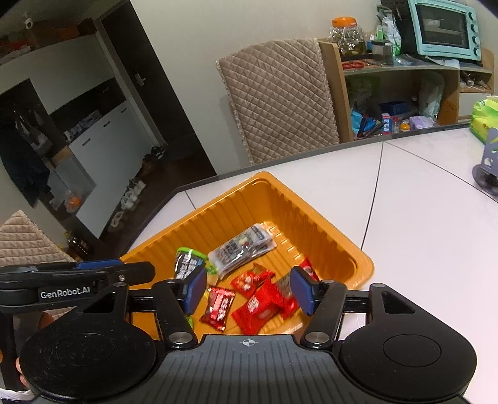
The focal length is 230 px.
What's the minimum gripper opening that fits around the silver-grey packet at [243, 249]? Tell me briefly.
About 1.5 inches across.

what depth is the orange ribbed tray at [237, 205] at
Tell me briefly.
About 13.0 inches.

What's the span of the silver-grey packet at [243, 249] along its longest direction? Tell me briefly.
My estimate is 3.4 inches.

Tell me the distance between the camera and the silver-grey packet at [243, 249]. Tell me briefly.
It's 11.8 inches away.

